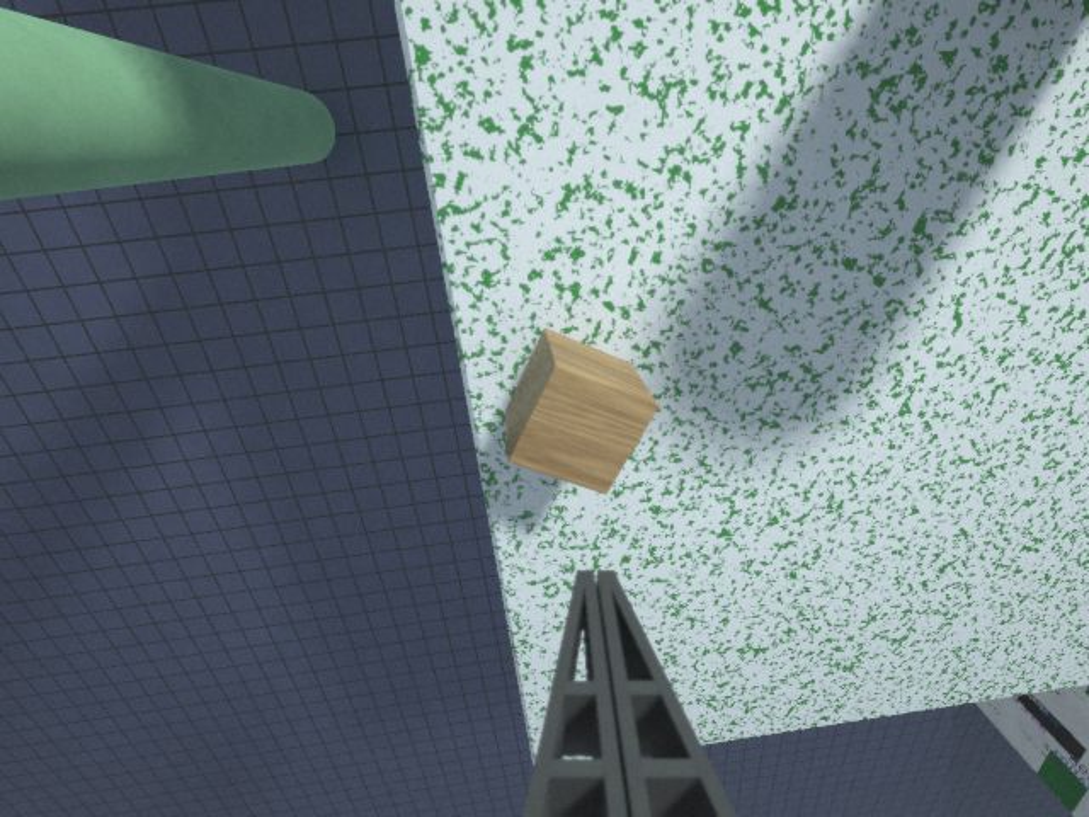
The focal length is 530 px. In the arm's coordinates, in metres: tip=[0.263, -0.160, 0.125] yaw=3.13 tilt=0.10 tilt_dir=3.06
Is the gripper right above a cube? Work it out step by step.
Cube: at (577, 412)
Spot straight below the gripper: (559, 439)
Offset right in the image ≈ 0.006 m
Offset up in the image ≈ 0.009 m
Image right, in the arm's axes = (cos(yaw), sin(yaw)) = (cos(3.13), sin(3.13)) = (-1.000, 0.012)
Image up, in the arm's axes = (-sin(yaw), cos(yaw)) = (-0.012, -1.000)
Move = offset right · image right + offset up · image up = 0.006 · (-1.000, 0.012) + 0.009 · (-0.012, -1.000) = (-0.006, -0.009) m
Goal = tip + move = (0.263, -0.160) + (-0.006, -0.009) = (0.257, -0.169) m
Distance to move = √((-0.006)² + (-0.009)²) = 0.011 m
Lined up (within 0.02 m)? 0.011 < 0.02, so yes
